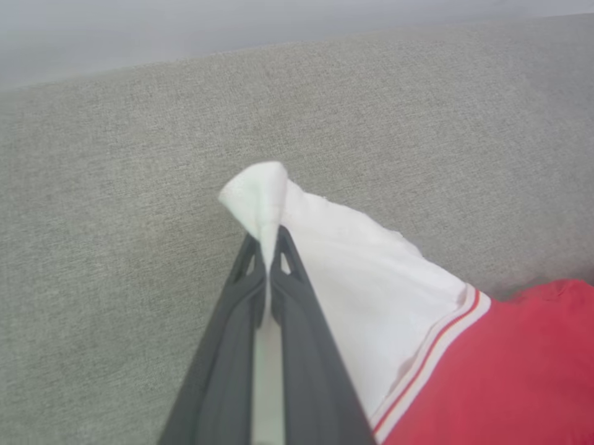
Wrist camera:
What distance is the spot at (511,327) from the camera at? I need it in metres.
Approx. 0.202 m.
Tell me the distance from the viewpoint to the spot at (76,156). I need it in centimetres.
Approx. 20.0 cm.
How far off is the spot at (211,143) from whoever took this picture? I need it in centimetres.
Approx. 21.8 cm.
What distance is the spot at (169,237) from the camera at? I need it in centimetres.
Approx. 19.2 cm.
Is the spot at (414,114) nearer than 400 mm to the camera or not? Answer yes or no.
Yes.
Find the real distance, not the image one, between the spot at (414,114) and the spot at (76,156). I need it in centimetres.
Approx. 26.3 cm.
